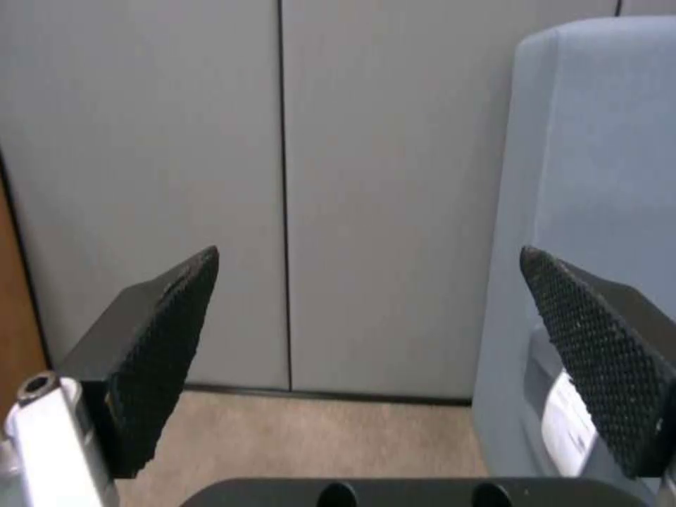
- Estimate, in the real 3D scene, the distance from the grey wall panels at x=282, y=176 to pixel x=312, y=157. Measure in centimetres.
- 6.1 cm
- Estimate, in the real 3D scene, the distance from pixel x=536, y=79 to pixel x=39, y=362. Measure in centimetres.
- 105.3 cm
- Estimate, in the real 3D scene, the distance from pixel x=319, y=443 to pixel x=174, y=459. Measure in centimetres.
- 27.3 cm
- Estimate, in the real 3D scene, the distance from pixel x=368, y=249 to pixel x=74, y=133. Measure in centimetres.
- 56.2 cm
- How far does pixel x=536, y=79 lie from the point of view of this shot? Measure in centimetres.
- 44.5 cm
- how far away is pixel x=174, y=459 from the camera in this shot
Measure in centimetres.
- 64.0 cm
